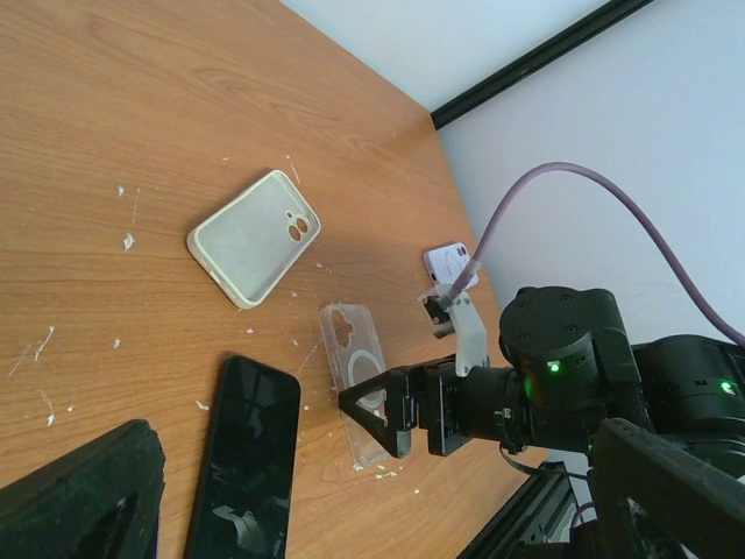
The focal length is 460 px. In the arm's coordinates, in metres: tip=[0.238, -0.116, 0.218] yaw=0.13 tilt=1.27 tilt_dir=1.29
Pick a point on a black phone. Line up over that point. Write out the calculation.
Black phone: at (241, 503)
Spot straight below the gripper: (3, 536)
Gap right in the image ~ 0.122 m
Gap up in the image ~ 0.030 m
Image right, in the arm's axes = (cos(yaw), sin(yaw)) = (cos(0.13), sin(0.13)) = (0.992, 0.130)
Image up, in the arm's axes = (-sin(yaw), cos(yaw)) = (-0.130, 0.992)
Move = gap right * image right + gap up * image up = 0.122 * (0.992, 0.130) + 0.030 * (-0.130, 0.992) = (0.117, 0.046) m
New position = tip + move = (0.238, -0.116) + (0.117, 0.046) = (0.355, -0.070) m
Length of the move = sqrt(0.117**2 + 0.046**2) = 0.126 m
Already lined up (within 0.02 m)? 0.126 >= 0.02, so no
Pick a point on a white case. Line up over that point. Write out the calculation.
White case: at (245, 245)
Spot straight below the gripper: (3, 536)
Gap right in the image ~ 0.083 m
Gap up in the image ~ 0.223 m
Image right, in the arm's axes = (cos(yaw), sin(yaw)) = (cos(0.13), sin(0.13)) = (0.992, 0.130)
Image up, in the arm's axes = (-sin(yaw), cos(yaw)) = (-0.130, 0.992)
Move = gap right * image right + gap up * image up = 0.083 * (0.992, 0.130) + 0.223 * (-0.130, 0.992) = (0.053, 0.232) m
New position = tip + move = (0.238, -0.116) + (0.053, 0.232) = (0.291, 0.116) m
Length of the move = sqrt(0.053**2 + 0.232**2) = 0.238 m
Already lined up (within 0.02 m)? 0.238 >= 0.02, so no
